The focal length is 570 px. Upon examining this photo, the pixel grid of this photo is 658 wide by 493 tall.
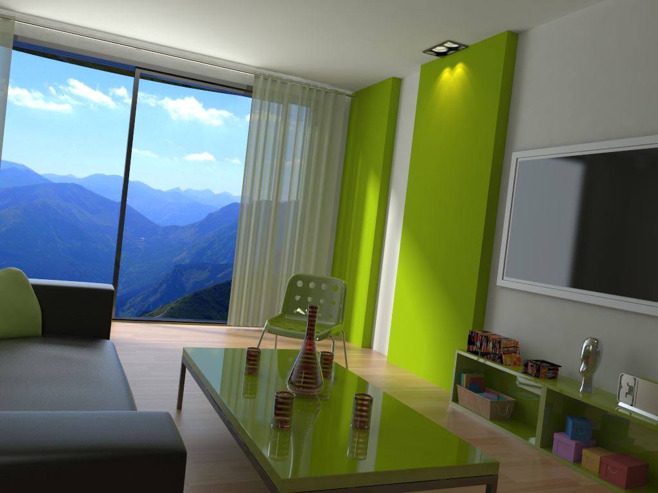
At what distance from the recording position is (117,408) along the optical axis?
2.06 m

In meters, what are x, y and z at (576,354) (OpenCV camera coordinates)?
(1.45, 0.63, 3.35)

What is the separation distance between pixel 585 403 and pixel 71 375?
2.67m

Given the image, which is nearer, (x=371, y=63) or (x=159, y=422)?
(x=159, y=422)

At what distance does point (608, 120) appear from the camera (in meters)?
3.29

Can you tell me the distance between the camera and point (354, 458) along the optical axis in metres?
1.87

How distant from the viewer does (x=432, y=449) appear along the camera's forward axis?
2.03m

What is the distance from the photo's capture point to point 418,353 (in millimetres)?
4640

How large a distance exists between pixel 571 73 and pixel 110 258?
970 cm

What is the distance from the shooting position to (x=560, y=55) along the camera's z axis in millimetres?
3678

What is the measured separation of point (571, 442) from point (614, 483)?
0.29 metres

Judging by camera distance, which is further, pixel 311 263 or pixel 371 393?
pixel 311 263

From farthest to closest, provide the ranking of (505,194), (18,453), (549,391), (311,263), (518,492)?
(311,263), (505,194), (549,391), (518,492), (18,453)

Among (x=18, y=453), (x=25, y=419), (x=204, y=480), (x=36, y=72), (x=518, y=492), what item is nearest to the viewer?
(x=18, y=453)

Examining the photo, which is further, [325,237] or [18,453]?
[325,237]

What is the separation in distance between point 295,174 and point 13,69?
7.16 metres

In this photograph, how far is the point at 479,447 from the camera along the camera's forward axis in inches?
123

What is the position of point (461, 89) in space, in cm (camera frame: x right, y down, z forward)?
(103, -123, 445)

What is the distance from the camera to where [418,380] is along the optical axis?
4484 mm

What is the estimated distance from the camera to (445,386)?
4274 millimetres

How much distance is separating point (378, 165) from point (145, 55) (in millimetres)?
2449

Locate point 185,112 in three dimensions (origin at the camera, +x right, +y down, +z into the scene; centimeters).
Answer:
(-291, -271, 1154)

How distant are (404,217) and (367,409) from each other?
305cm
